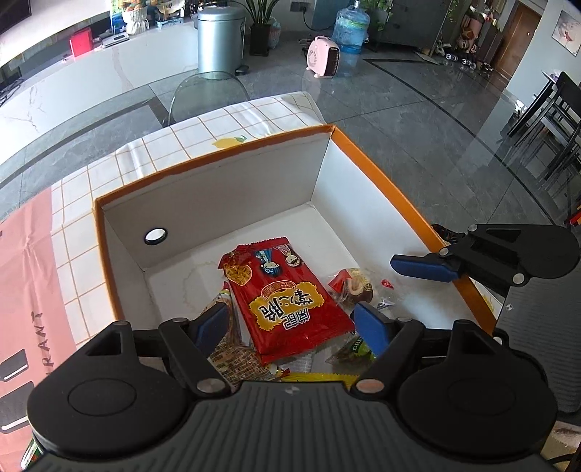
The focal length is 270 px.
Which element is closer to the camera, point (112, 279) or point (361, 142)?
point (112, 279)

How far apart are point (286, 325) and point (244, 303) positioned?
0.124ft

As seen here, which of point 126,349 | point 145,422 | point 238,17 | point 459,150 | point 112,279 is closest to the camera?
point 145,422

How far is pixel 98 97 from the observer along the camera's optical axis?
39.84 inches

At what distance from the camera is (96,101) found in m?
1.02

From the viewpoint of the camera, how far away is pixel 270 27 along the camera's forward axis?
4.480 ft

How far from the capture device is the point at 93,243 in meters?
0.25

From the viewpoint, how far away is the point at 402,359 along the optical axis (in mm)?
70

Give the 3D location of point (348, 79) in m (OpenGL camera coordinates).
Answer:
(0.353, 1.028, -1.457)

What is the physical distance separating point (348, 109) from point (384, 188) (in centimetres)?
122.1

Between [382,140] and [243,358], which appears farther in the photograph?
[382,140]

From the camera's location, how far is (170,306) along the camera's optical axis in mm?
236

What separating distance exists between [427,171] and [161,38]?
1.51 meters

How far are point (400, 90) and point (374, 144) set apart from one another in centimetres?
81.7

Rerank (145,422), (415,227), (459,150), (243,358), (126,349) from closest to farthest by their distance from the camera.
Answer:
(145,422) < (126,349) < (243,358) < (415,227) < (459,150)

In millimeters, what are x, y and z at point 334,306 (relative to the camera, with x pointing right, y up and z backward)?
(36, -54, -228)

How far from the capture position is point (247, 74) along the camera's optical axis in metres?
1.31

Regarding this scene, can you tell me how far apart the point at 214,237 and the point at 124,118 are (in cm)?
116.8

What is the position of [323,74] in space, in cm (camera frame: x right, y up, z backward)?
(18.6, 99.2, -137.1)

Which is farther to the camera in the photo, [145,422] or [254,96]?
[254,96]

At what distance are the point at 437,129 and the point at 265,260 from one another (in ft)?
5.10

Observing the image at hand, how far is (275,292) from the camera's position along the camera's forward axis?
0.22 meters

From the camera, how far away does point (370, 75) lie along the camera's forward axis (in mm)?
1575
